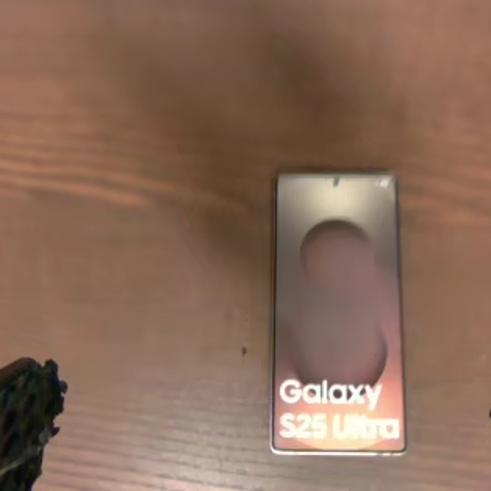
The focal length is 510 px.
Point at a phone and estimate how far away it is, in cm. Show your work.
Position in the image: (338, 399)
Edge pixels: (338, 174), (338, 454)
Size in pixels = 454 - 174 = 280 px
Actual size ≈ 16.1 cm
Distance from the camera = focal length * actual size / size in pixels = 510 * 16.1 / 280 = 29.3 cm
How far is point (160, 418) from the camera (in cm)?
28.9
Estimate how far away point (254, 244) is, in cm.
31.4
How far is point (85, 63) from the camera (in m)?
0.339
